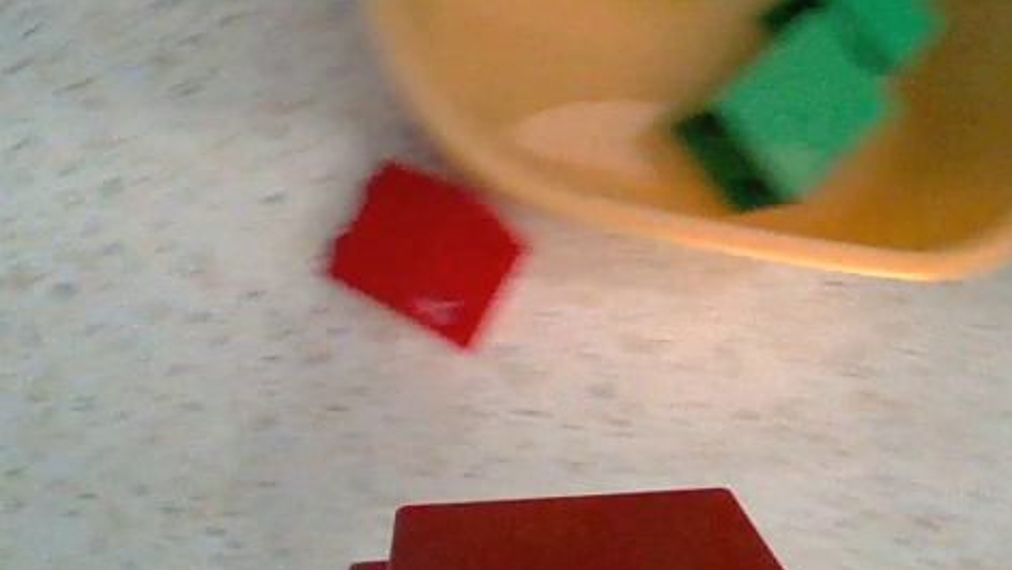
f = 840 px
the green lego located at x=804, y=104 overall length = 4.5 centimetres.
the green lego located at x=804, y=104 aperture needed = 3.0 centimetres.
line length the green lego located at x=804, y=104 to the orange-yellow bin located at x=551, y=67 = 6.4 centimetres.
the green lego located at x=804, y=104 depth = 20.0 centimetres.
